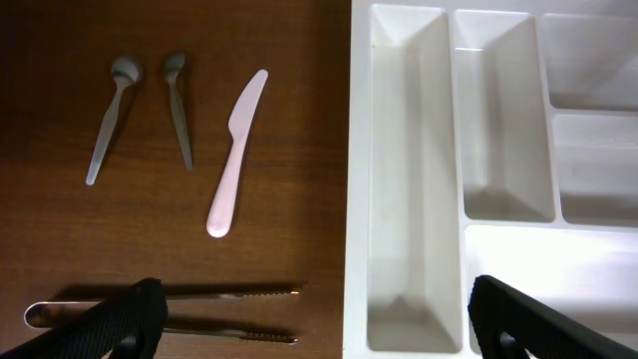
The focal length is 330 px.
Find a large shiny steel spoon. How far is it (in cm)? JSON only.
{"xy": [127, 73], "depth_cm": 32.3}
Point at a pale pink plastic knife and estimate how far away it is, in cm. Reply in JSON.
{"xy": [222, 208], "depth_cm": 30.0}
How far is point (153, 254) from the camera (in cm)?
29.4
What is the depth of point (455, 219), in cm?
26.2
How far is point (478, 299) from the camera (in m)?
0.091
